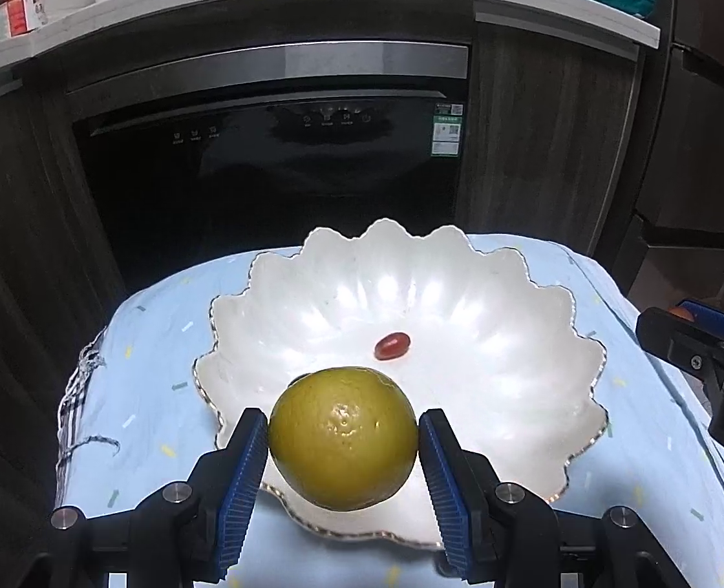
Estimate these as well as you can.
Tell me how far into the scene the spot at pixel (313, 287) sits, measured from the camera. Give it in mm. 336mm.
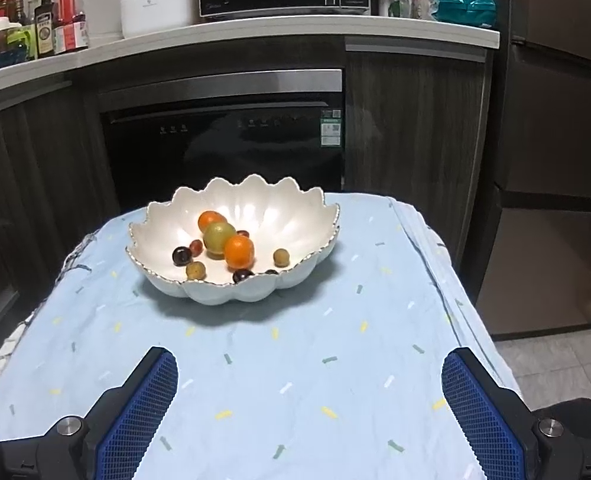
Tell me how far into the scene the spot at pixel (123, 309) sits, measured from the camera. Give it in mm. 409mm.
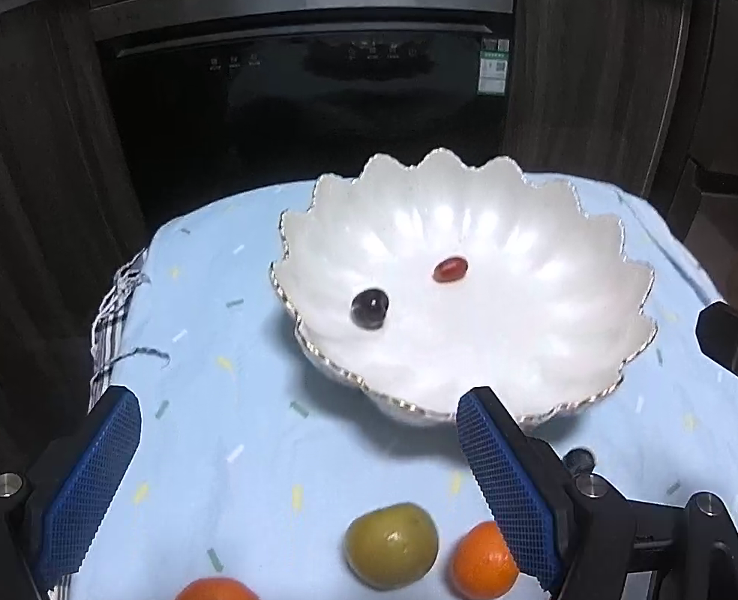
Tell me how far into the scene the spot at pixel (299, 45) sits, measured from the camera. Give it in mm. 524mm.
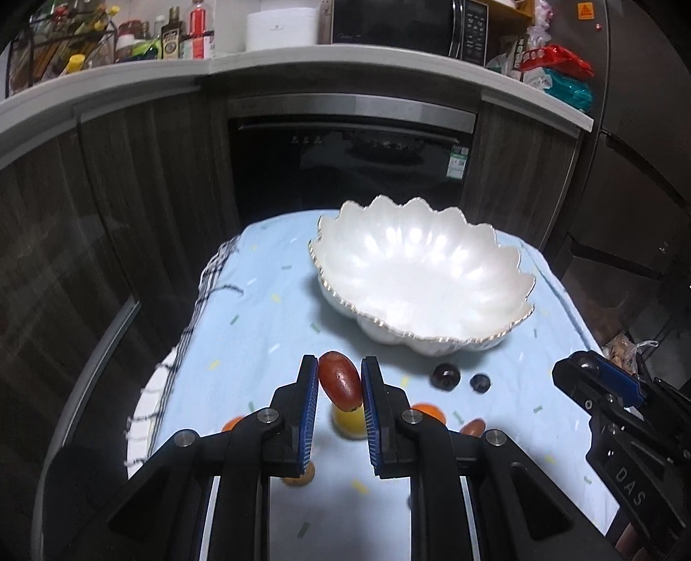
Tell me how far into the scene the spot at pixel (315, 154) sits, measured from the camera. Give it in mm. 596mm.
